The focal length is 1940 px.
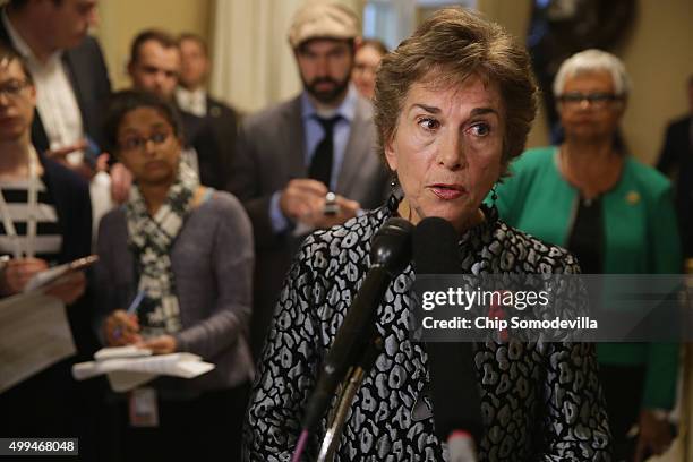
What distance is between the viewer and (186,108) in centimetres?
915

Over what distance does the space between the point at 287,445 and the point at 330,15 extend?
10.3 feet

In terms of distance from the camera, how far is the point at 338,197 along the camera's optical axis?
5082 millimetres

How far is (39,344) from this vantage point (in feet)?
14.6

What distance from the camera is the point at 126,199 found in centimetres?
562

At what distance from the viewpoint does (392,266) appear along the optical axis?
6.77 feet

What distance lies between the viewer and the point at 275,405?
110 inches

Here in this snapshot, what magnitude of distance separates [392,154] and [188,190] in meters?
2.19

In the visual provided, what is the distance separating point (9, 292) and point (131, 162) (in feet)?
2.66

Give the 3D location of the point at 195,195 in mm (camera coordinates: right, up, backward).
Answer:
(-396, 93, -5090)

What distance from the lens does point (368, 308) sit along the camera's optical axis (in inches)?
80.3

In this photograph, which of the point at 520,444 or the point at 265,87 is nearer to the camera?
the point at 520,444

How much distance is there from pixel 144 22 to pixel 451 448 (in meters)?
8.26

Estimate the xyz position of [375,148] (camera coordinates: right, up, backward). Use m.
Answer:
(0.05, 0.13, -3.13)

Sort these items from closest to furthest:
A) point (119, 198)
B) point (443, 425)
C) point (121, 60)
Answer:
point (443, 425), point (119, 198), point (121, 60)

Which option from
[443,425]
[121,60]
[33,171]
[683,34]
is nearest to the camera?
[443,425]

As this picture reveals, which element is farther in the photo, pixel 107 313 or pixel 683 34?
pixel 683 34

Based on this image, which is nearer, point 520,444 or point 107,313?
point 520,444

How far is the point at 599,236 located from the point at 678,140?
21.6 feet

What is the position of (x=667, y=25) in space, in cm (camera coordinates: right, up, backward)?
(212, 136, -1285)

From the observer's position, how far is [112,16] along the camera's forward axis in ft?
30.5

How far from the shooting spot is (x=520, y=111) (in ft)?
9.29

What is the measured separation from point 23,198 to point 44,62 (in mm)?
1333
